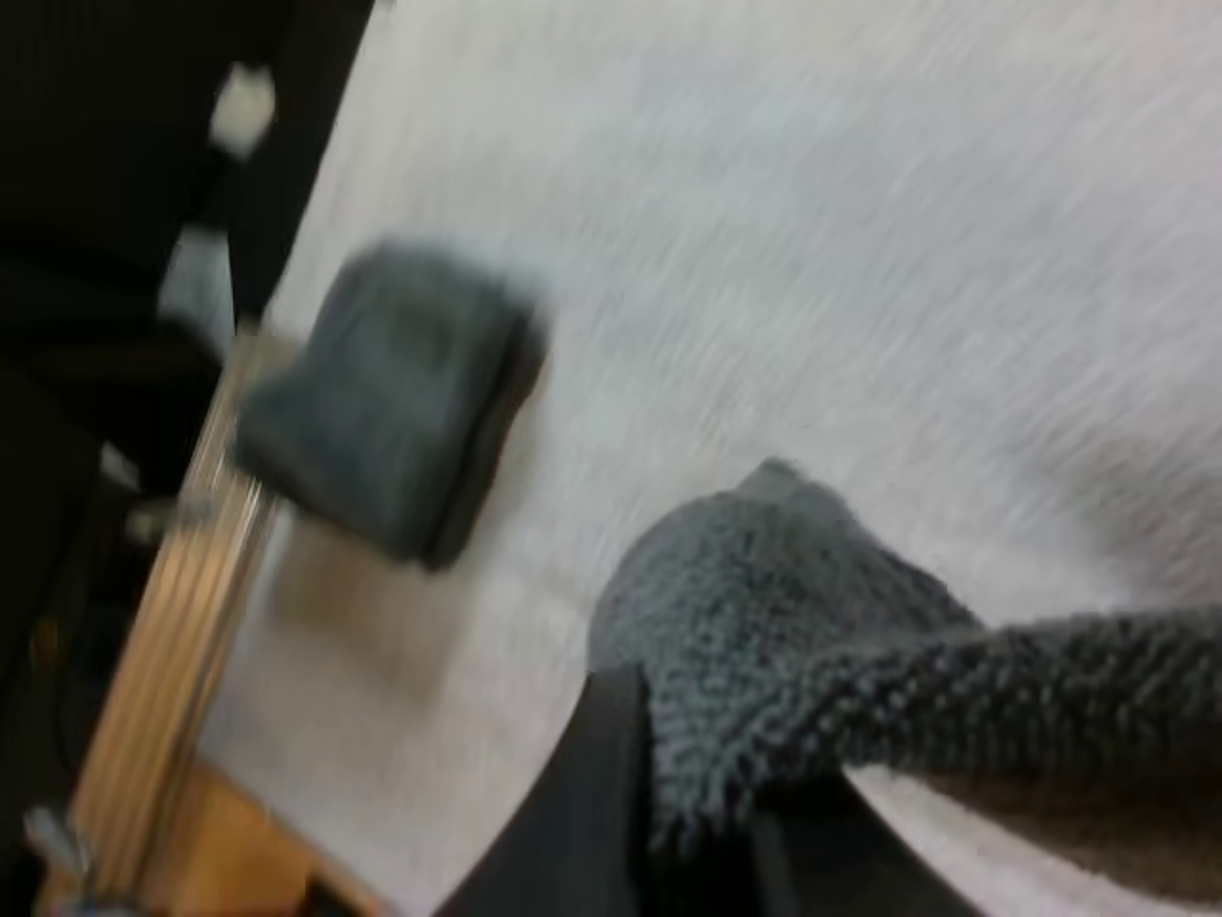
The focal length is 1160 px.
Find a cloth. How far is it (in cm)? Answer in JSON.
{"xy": [379, 434], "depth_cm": 57.7}
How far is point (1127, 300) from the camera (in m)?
0.419
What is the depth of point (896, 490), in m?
0.456
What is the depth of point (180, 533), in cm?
70.8
